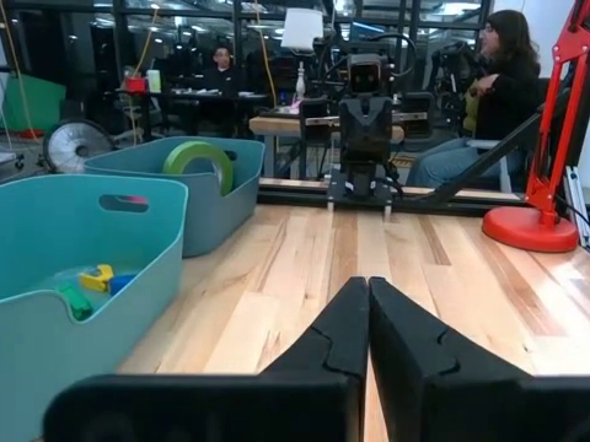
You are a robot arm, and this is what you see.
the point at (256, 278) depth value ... 49.8 centimetres
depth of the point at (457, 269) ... 52.1 centimetres
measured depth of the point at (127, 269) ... 49.4 centimetres
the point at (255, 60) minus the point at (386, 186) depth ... 302.0 centimetres
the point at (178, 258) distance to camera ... 43.4 centimetres
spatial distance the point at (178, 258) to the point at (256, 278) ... 10.4 centimetres
